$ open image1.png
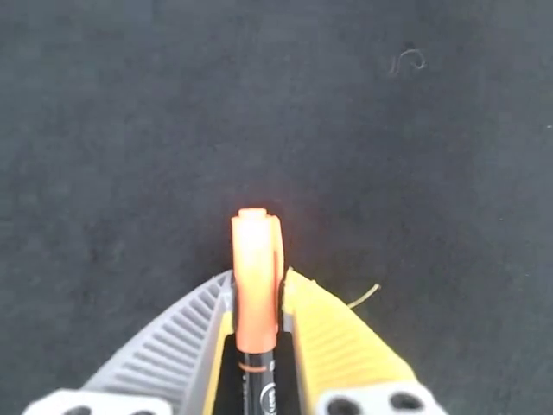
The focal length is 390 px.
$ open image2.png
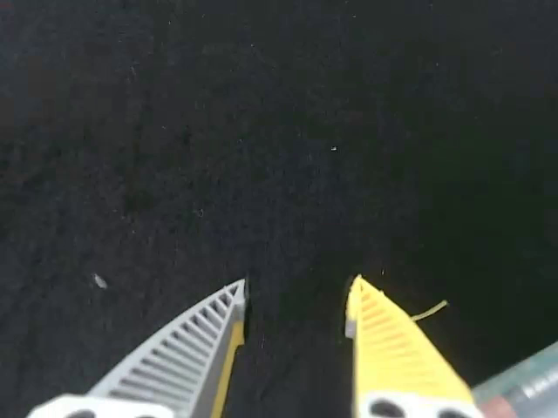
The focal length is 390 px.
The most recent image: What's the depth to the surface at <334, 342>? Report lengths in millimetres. 214 millimetres
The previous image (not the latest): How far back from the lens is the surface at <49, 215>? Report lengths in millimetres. 132 millimetres
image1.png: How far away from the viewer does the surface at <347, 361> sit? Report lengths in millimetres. 93 millimetres
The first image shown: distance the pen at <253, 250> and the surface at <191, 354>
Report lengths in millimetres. 44 millimetres
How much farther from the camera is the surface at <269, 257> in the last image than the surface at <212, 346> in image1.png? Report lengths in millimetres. 134 millimetres
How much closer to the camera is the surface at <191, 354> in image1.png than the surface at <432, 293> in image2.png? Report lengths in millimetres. 127 millimetres
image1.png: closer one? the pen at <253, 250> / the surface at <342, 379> the surface at <342, 379>
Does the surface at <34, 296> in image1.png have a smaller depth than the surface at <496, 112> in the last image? yes
